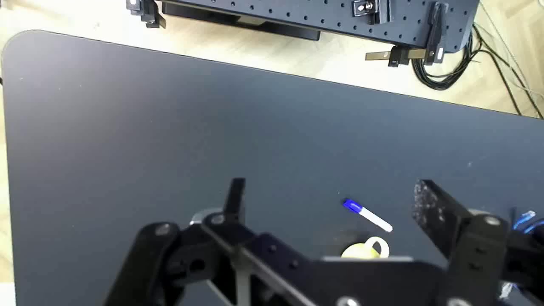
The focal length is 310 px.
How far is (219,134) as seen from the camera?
1.799 feet

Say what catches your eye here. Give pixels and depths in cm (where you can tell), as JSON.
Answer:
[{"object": "perforated dark platform", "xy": [272, 12]}, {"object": "mug", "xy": [359, 250], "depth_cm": 67.8}]

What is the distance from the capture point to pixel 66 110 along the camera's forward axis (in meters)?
0.485

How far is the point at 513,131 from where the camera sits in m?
0.683

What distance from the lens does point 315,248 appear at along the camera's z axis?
66.5 centimetres

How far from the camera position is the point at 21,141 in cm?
48.6

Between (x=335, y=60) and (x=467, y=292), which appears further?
(x=335, y=60)

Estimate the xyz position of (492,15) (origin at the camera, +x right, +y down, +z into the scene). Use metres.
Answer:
(1.088, -0.694, 1.554)

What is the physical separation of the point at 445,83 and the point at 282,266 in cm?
179.4

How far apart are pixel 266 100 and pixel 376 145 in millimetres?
243

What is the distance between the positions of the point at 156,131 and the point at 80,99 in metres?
0.120

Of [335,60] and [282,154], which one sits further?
[335,60]

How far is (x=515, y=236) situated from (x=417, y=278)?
2.18 inches

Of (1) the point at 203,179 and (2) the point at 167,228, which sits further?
(1) the point at 203,179

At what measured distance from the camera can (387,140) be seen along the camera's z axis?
62.3 centimetres

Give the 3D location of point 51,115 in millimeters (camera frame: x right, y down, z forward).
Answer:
(-344, -60, 483)

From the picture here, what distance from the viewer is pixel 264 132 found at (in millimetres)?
565

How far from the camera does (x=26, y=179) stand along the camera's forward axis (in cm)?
50.4
